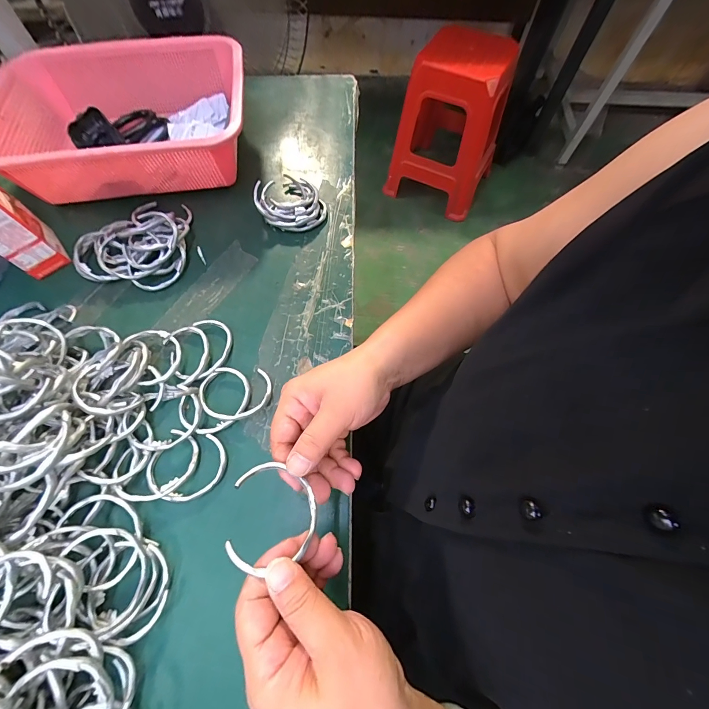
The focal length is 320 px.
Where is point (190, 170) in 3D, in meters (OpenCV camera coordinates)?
(-0.196, -0.220, 0.388)

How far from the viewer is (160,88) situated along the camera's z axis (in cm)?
46.8

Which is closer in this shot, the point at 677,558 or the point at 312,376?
the point at 677,558

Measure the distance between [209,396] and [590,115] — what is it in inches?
80.58

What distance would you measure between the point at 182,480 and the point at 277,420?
11.1 centimetres

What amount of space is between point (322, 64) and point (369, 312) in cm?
144.4

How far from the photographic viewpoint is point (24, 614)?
227mm

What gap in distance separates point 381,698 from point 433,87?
1335 mm

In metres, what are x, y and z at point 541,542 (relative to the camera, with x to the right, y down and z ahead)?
(0.089, 0.090, 0.155)

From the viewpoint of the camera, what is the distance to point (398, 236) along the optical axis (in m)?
1.312

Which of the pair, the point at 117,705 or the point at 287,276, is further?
the point at 287,276

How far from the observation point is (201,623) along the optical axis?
0.797ft

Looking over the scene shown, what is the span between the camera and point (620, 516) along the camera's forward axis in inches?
5.56

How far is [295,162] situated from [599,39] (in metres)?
2.039

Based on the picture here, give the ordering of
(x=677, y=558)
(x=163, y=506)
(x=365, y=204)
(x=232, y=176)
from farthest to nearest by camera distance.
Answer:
1. (x=365, y=204)
2. (x=232, y=176)
3. (x=163, y=506)
4. (x=677, y=558)

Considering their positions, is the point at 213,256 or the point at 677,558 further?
the point at 213,256

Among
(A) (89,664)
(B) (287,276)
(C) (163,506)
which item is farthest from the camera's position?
(B) (287,276)

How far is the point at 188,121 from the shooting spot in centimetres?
42.8

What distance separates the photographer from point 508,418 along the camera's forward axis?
0.633ft

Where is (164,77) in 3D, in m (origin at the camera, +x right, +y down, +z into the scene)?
(-0.267, -0.389, 0.455)

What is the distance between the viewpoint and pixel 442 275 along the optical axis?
32.4cm

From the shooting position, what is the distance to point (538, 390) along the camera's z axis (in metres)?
0.184

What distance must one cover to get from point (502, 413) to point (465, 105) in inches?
48.93
